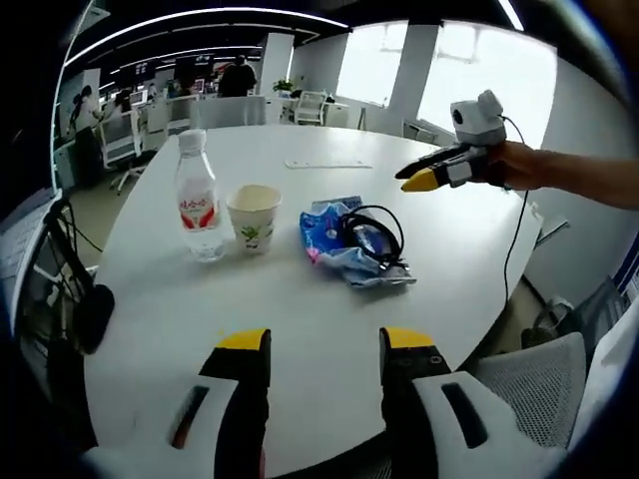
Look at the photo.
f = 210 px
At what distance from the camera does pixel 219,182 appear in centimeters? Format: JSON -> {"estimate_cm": 43.4}
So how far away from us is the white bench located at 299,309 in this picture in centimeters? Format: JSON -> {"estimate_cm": 23.8}
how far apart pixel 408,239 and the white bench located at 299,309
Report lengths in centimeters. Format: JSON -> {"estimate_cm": 25.4}
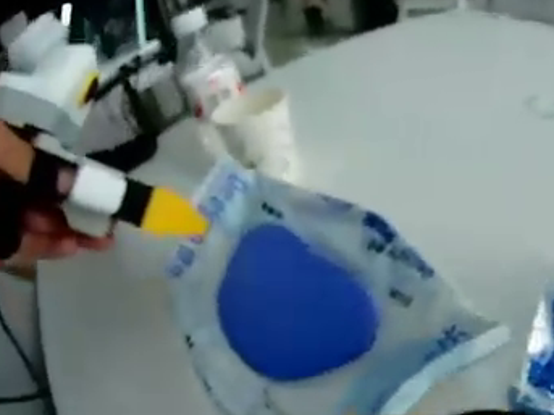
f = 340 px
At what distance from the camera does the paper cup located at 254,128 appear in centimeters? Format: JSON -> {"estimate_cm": 26.7}
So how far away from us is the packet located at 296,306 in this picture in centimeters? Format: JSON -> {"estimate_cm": 17.7}
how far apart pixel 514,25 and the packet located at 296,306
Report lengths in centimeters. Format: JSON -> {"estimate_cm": 87.4}
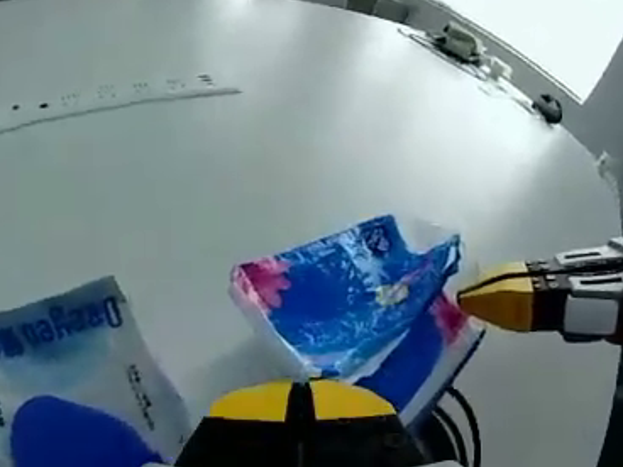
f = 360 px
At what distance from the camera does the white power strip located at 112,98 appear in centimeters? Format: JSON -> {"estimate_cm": 30.7}
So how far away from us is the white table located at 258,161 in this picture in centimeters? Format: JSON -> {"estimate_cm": 31.4}
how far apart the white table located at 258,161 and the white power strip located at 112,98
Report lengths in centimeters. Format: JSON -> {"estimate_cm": 17.2}
